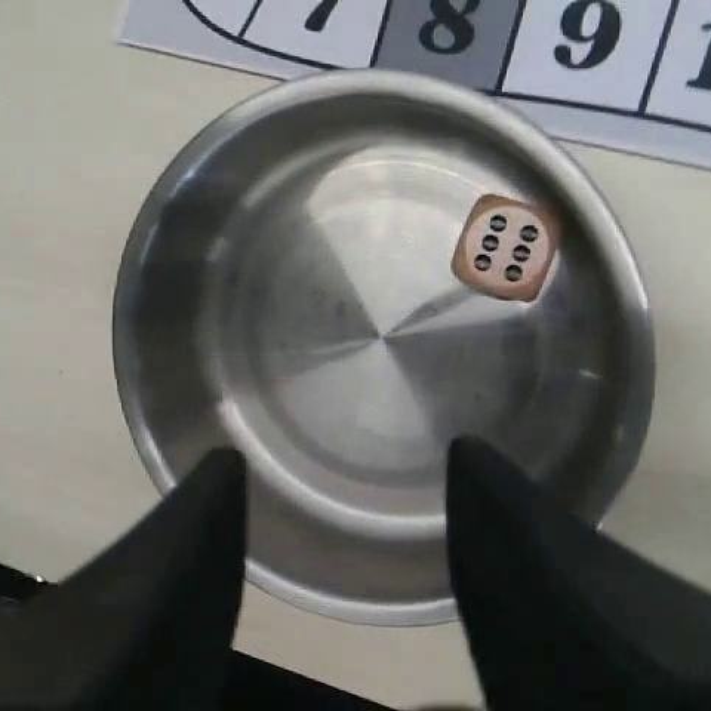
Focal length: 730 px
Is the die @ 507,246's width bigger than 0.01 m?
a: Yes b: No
a: Yes
